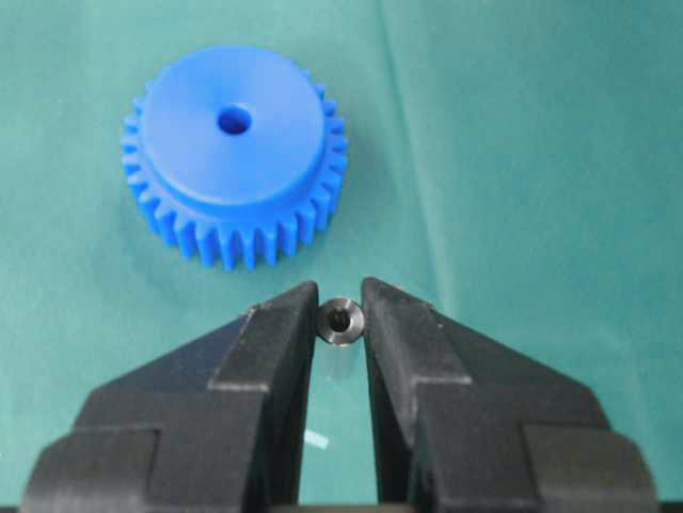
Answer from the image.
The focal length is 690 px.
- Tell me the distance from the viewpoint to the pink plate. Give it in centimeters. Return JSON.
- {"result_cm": null}
- Find the shaft and give the pixel. Return JSON.
- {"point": [342, 322]}
